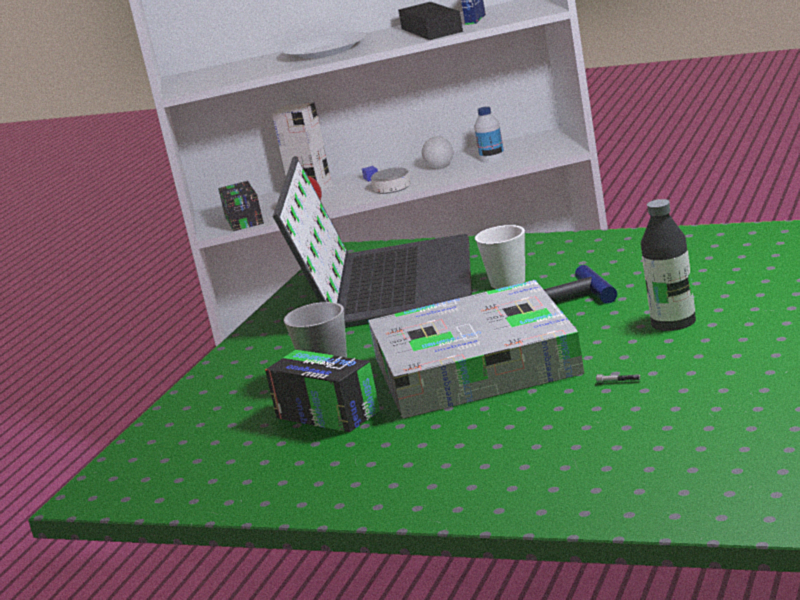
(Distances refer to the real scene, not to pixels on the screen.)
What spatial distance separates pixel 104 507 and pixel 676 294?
81.2cm

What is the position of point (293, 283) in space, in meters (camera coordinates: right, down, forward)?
(-0.181, -0.028, 2.515)

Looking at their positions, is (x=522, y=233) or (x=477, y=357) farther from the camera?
(x=522, y=233)

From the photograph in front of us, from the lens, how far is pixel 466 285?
2.320m

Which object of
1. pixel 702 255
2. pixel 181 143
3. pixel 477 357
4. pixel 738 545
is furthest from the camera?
pixel 181 143

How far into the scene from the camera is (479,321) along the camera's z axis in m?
2.042

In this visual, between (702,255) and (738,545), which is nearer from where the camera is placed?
(738,545)

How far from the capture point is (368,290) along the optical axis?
2378 mm

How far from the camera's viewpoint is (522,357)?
1.945 m

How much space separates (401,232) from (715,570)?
1.138 m

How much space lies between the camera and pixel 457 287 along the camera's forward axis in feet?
7.610

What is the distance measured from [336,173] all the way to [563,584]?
3.677 feet

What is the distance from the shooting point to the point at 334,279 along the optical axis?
7.828ft

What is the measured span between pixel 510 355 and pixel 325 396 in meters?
0.248

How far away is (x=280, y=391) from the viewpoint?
6.529 feet

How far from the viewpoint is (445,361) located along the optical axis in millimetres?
1936

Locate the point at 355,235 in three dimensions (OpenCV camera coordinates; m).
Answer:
(-0.105, -0.152, 3.499)

